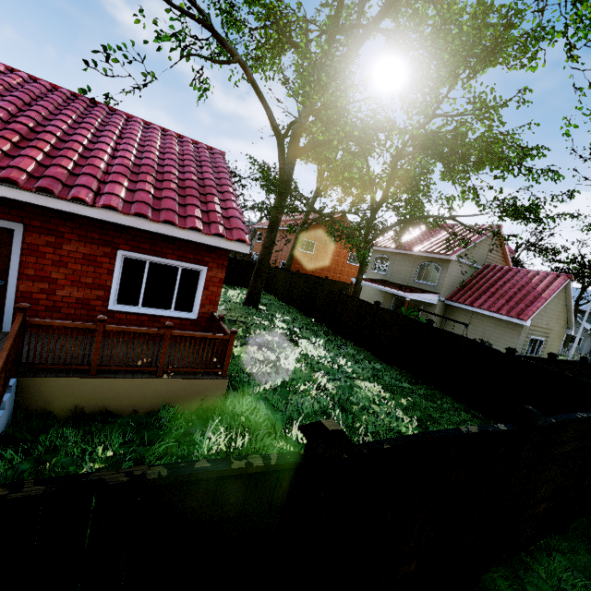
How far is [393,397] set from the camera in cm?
977

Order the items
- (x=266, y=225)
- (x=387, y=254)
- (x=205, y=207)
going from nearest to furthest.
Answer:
(x=205, y=207) < (x=387, y=254) < (x=266, y=225)

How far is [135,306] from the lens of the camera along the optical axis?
7.12 m

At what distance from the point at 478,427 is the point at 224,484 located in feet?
9.21

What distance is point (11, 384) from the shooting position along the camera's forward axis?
4559 mm

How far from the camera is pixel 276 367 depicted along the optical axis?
984cm

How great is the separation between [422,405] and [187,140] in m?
11.9

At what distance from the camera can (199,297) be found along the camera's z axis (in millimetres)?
7734

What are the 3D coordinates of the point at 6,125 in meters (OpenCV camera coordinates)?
(-6.26, -3.70, 6.41)

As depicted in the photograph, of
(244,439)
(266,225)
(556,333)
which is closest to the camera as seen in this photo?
(244,439)

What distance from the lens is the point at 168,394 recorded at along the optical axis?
5.93m

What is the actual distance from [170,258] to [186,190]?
1.96 metres

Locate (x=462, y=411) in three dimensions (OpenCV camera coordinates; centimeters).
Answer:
(544, 378, 965)

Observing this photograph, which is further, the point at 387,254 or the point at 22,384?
the point at 387,254

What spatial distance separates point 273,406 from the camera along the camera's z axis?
23.9 feet

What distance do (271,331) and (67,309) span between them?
820 centimetres

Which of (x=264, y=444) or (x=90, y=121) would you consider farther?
(x=90, y=121)

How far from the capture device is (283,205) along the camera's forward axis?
1789cm

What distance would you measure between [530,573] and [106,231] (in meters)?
9.72

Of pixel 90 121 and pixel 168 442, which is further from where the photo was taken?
pixel 90 121

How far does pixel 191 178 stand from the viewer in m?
8.34

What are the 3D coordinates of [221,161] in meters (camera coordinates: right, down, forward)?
(-2.64, -4.78, 10.51)

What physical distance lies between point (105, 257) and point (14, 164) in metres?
2.15
